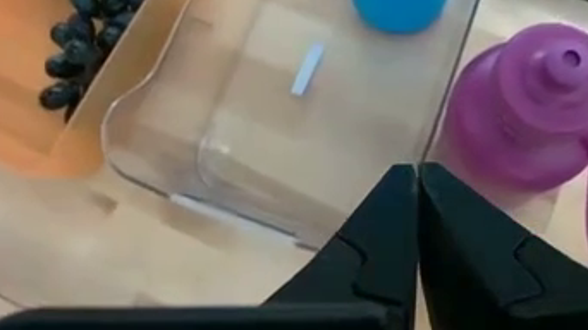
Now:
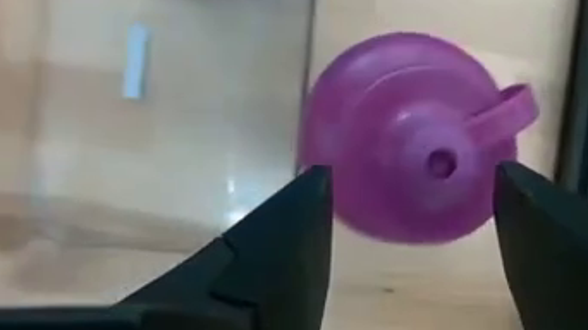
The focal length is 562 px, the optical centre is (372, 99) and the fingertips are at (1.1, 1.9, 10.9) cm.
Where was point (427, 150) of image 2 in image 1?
[564, 49]
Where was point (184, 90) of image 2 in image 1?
[337, 101]
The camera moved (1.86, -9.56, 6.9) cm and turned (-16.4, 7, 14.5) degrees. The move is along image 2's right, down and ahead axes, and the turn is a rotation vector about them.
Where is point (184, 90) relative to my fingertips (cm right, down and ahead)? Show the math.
Same point in image 1: (337, 101)
Lens distortion: small
Without the rotation = (337, 101) rotated by (16.4, -7, -14.5) degrees = (245, -45)
Disparity in y = -45 - 90 = -135 px
Pixels from centre = -45 - 99 = -144 px
Depth = (focal length * move down - pixels from centre * move ahead) / disparity = (562 * (-9.56) - (-144) * 6.9) / (-135) = (-5372.72 - (-993.6)) / (-135) = -4379.12 / (-135) = 32.4 cm
Right of the camera = (x - centre x) * depth / focal length = (184 - 372) * 32.4 / 562 = -10.8 cm
Down from the camera = (y - centre y) * depth / focal length = (90 - 99) * 32.4 / 562 = -0.5 cm
From the fingertips = (right, down, depth) - fingertips = (-10.8, -0.5, 32.4) - (1.1, 1.9, 10.9) = (-11.9, -2.4, 21.5) cm
Between the fingers? no
